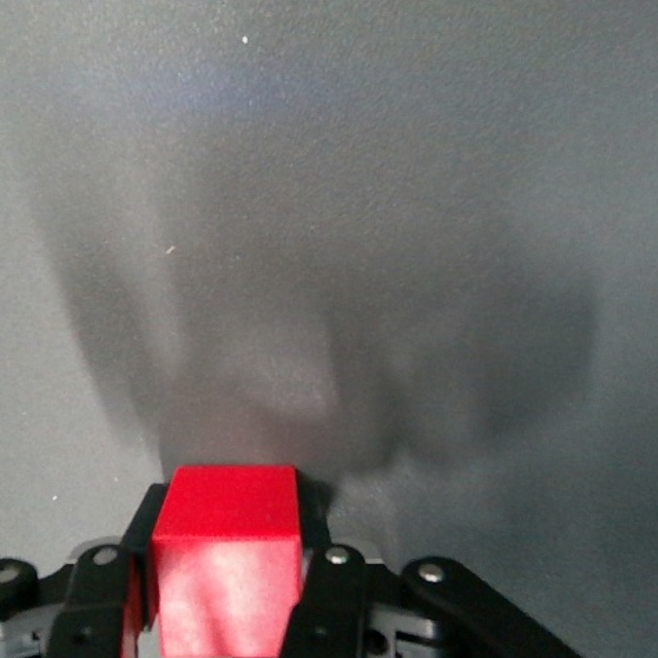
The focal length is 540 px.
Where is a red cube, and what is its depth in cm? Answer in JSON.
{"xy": [228, 553], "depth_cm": 12.6}
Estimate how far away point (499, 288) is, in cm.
13.2
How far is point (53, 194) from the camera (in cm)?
13.9
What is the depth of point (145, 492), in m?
0.163
